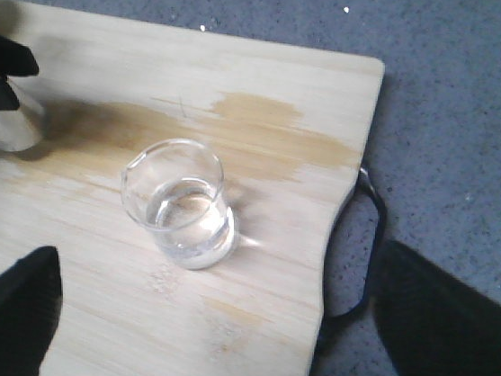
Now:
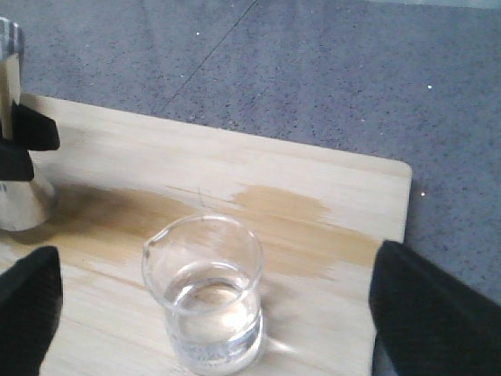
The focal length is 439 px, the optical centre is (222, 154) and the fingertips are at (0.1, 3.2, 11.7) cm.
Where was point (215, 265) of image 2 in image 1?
[188, 181]
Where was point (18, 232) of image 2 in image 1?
[19, 151]
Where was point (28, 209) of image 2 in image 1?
[23, 131]
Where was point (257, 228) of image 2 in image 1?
[234, 137]
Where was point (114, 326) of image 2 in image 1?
[112, 231]
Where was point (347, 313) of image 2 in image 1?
[309, 211]
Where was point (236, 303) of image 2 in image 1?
[211, 209]
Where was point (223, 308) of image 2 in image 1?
[199, 216]
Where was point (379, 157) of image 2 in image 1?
[354, 55]
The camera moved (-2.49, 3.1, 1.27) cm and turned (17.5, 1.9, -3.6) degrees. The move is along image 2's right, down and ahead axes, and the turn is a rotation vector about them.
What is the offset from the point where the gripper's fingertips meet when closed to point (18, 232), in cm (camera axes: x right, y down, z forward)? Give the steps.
Match in image 1: (19, 151)
Lens distortion: small
With the camera's turn undone = (19, 151) rotated by (-17.5, -1.9, 3.6) degrees = (-12, 276)
Shift in y = 276 - 232 = 44 px
Pixels from centre = 276 - 154 = 122 px
Depth = (focal length × move down - pixels from centre × move ahead) / shift = (439 × 3.1 - 122 × 1.27) / 44 = (1360.9 - 154.94) / 44 = 1205.96 / 44 = 27.4 cm
Right of the camera = (x - centre x) × depth / focal length = (18 - 222) × 27.4 / 439 = -12.7 cm
Down from the camera = (y - centre y) × depth / focal length = (232 - 154) × 27.4 / 439 = 4.9 cm
Offset = (right, down, depth) - fingertips = (-12.7, 4.9, 27.4) - (0.1, 3.2, 11.7) = (-12.8, 1.7, 15.7) cm
Would closing now pinch that exact spot? no
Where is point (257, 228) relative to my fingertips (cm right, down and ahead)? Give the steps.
Match in image 1: (234, 137)
Lens distortion: small
With the camera's turn undone = (234, 137) rotated by (-17.5, -1.9, 3.6) degrees = (216, 274)
Shift in y = 274 - 228 = 46 px
Pixels from centre = 274 - 154 = 120 px
Depth = (focal length × move down - pixels from centre × move ahead) / shift = (439 × 3.1 - 120 × 1.27) / 46 = (1360.9 - 152.4) / 46 = 1208.5 / 46 = 26.3 cm
Right of the camera = (x - centre x) × depth / focal length = (257 - 222) × 26.3 / 439 = 2.1 cm
Down from the camera = (y - centre y) × depth / focal length = (228 - 154) × 26.3 / 439 = 4.4 cm
Offset = (right, down, depth) - fingertips = (2.1, 4.4, 26.3) - (0.1, 3.2, 11.7) = (2.0, 1.2, 14.6) cm
Would closing now pinch that exact spot? no
